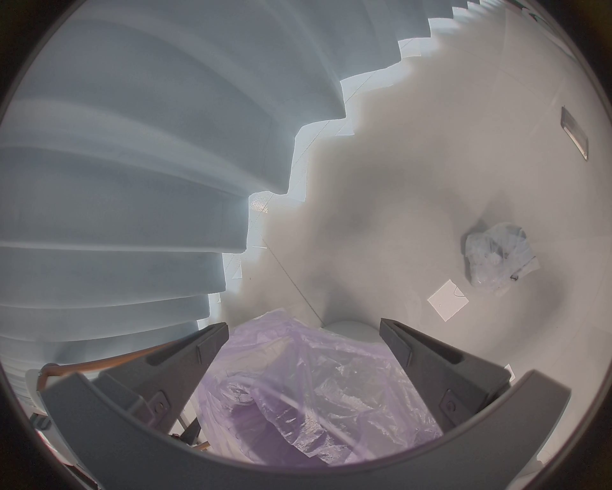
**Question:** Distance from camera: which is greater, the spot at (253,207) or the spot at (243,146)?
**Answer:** spot at (253,207)

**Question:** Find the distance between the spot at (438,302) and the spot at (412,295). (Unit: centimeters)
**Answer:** 4.8

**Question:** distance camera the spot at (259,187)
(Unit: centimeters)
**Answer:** 36.1

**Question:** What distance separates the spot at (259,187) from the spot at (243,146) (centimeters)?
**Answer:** 12.1

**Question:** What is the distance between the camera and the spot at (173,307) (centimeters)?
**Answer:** 46.0

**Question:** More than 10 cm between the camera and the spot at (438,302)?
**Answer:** yes

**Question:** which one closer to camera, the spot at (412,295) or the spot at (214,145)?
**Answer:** spot at (214,145)

